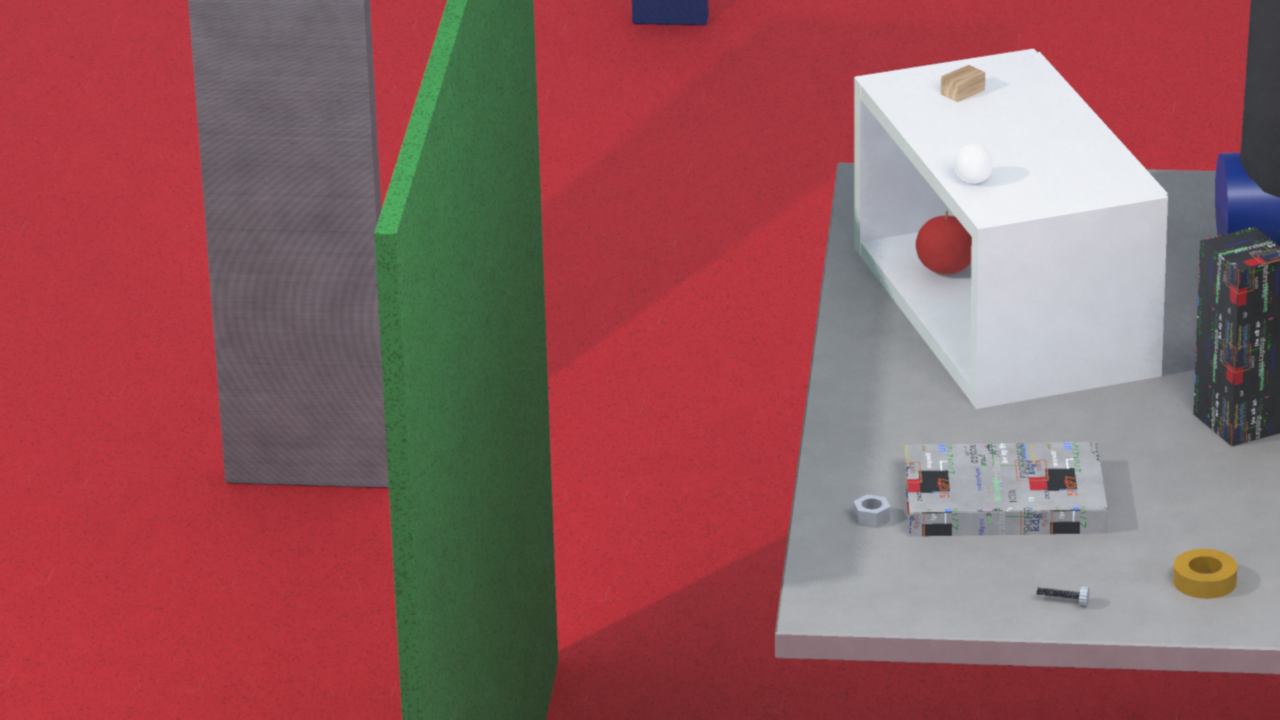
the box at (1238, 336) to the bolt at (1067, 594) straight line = 36 cm
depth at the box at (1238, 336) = 468 cm
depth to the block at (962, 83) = 496 cm
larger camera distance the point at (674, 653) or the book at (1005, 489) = the point at (674, 653)
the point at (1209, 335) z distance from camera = 472 cm
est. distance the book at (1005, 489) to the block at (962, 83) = 54 cm
